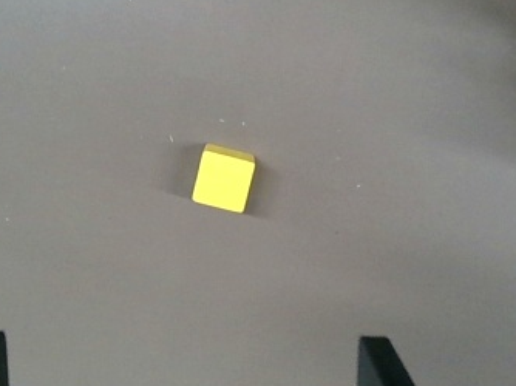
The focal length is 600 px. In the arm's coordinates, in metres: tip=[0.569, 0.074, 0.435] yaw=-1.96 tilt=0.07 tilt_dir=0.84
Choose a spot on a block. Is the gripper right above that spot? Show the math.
Block: at (226, 179)
Where the gripper would land: (240, 158)
Error right in the image ≈ -0.014 m
Error up in the image ≈ -0.019 m
Image right, in the arm's axes = (cos(yaw), sin(yaw)) = (cos(-1.96), sin(-1.96)) = (-0.379, -0.925)
Image up, in the arm's axes = (-sin(yaw), cos(yaw)) = (0.925, -0.379)
Move = error right * image right + error up * image up = -0.014 * (-0.379, -0.925) + (-0.019) * (0.925, -0.379) = (-0.012, 0.020) m
New position = tip + move = (0.569, 0.074) + (-0.012, 0.020) = (0.557, 0.094) m
Length of the move = sqrt((-0.012)^2 + 0.020^2) = 0.023 m
Lined up (within 0.02 m)? 0.023 >= 0.02, so no
